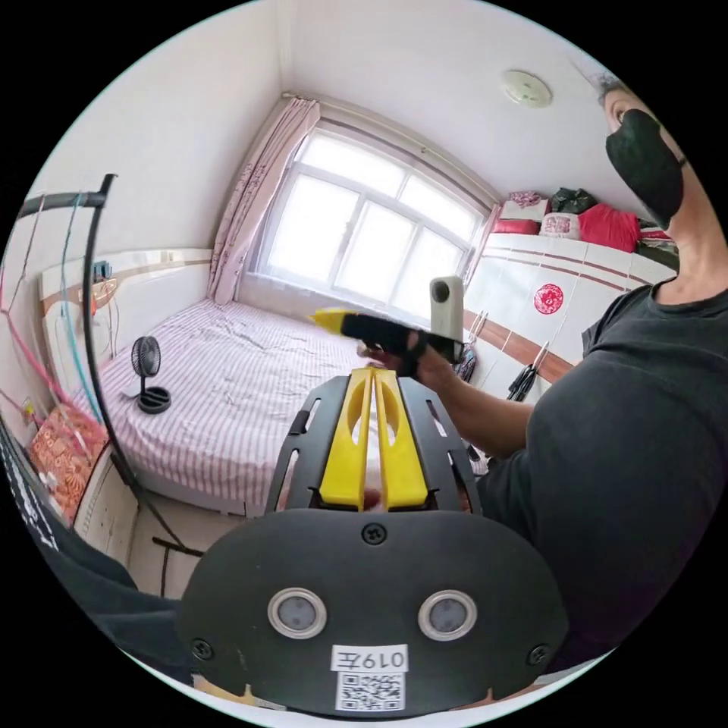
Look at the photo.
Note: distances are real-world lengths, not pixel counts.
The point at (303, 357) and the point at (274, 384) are two feet apart.
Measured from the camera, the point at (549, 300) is seven feet away.
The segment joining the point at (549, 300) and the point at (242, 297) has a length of fourteen feet.
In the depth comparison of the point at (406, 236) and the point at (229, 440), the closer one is the point at (229, 440).
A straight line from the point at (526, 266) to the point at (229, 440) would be thirteen feet long.
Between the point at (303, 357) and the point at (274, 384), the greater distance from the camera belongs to the point at (303, 357).
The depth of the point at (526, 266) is eight feet.
